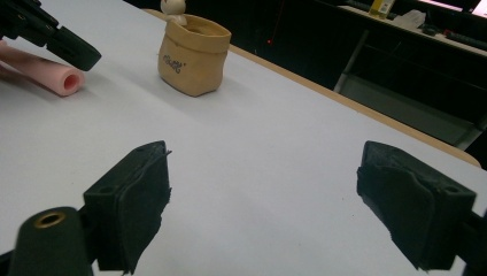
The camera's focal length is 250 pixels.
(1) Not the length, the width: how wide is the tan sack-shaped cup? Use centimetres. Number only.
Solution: 7.5
